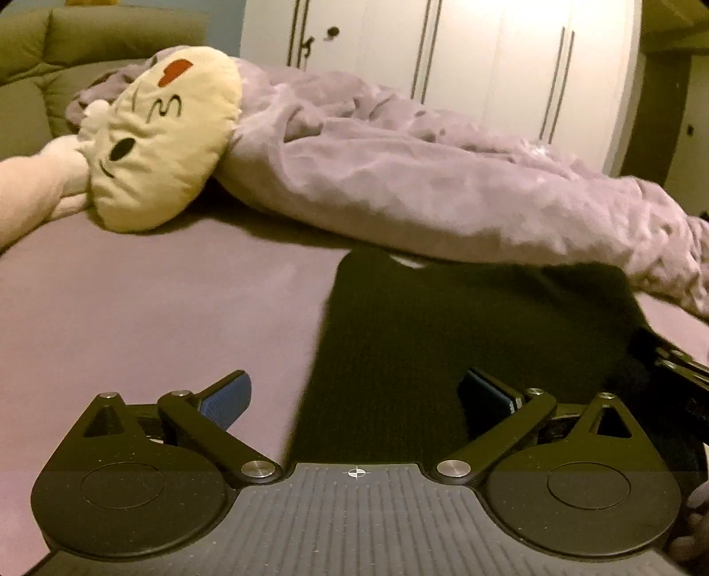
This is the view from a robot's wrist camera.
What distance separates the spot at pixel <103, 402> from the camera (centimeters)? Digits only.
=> 7.4
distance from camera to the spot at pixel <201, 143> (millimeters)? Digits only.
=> 328
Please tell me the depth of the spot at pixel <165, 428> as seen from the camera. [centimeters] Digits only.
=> 8.1
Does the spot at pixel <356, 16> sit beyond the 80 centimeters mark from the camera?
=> yes
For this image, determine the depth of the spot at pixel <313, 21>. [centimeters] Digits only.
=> 151.3
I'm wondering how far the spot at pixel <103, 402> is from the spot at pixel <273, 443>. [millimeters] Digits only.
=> 118
